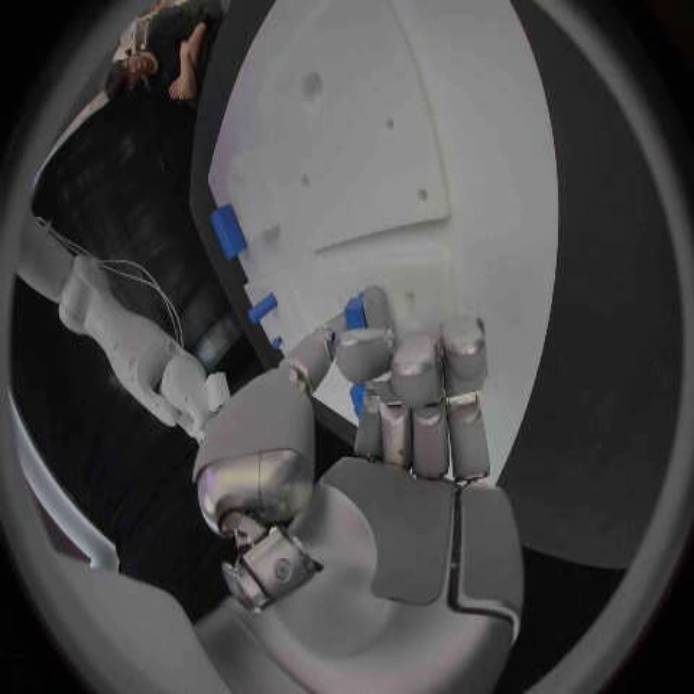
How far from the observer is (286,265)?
0.649ft

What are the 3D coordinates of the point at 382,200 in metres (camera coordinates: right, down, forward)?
(0.016, -0.062, 0.092)

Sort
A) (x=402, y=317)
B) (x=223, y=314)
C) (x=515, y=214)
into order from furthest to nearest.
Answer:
(x=223, y=314)
(x=402, y=317)
(x=515, y=214)

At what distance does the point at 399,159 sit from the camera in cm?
7.6

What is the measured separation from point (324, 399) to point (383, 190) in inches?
12.25

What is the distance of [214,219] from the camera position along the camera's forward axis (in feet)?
0.655

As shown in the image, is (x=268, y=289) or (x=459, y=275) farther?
(x=268, y=289)

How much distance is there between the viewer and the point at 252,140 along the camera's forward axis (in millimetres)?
129

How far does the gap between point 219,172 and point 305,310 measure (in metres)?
0.208

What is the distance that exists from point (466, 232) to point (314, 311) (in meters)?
0.158

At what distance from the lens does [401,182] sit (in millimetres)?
81

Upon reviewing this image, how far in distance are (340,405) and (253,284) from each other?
0.674 feet

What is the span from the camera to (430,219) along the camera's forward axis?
0.269 feet

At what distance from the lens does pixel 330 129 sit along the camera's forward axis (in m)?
0.086

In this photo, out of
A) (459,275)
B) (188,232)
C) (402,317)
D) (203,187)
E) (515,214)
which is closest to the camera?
(515,214)

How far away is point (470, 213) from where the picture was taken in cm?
7.4

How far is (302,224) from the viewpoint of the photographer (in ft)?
0.478

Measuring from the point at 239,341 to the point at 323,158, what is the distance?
129.9cm

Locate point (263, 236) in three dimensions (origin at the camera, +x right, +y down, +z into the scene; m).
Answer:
(-0.101, -0.101, 0.199)

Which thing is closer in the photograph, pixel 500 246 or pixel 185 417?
pixel 500 246

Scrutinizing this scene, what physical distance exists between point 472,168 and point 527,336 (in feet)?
0.244

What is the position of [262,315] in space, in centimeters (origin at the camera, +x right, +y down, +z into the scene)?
(-10.8, -2.9, 22.1)
